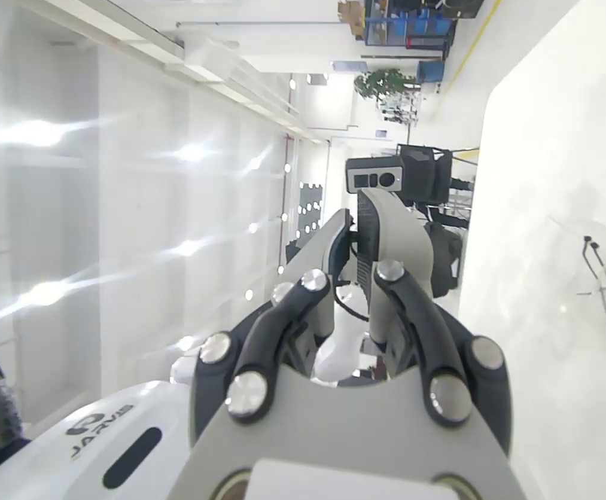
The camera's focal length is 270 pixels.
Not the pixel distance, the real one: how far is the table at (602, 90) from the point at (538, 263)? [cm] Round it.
around 21 cm
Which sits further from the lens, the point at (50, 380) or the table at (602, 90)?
the point at (50, 380)
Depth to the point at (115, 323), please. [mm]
around 5050 mm
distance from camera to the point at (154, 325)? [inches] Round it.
around 221 in
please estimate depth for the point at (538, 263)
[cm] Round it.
around 31 cm
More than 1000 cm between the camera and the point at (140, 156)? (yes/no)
no
